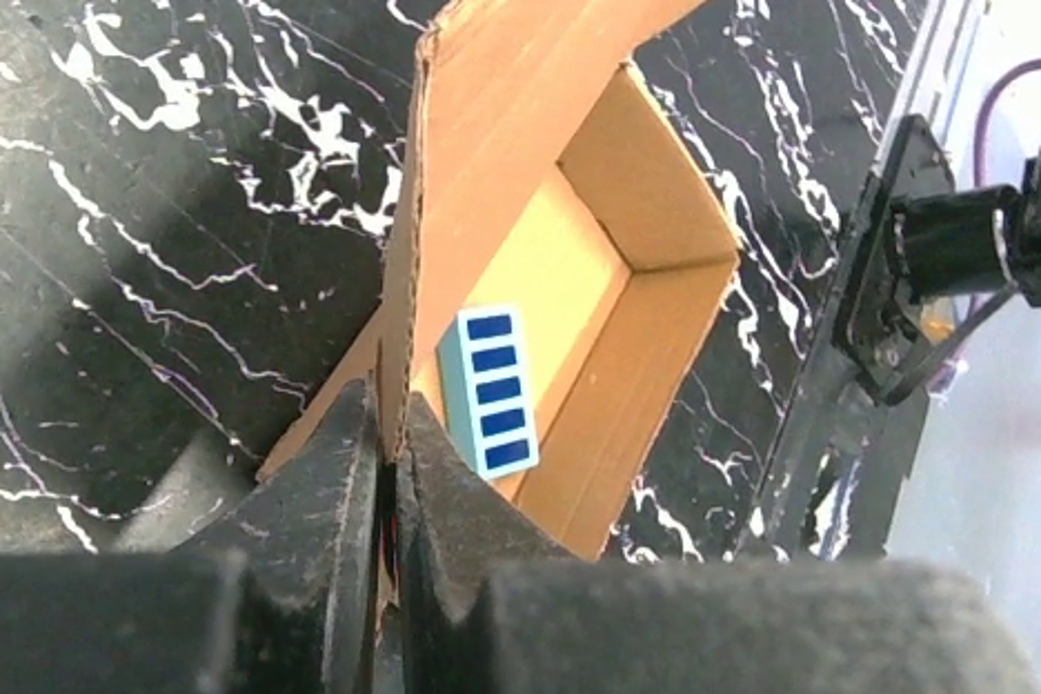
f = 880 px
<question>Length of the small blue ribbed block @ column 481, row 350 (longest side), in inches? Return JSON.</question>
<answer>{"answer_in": 2.3}</answer>
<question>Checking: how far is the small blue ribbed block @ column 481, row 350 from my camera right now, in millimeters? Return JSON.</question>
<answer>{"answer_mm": 298}</answer>
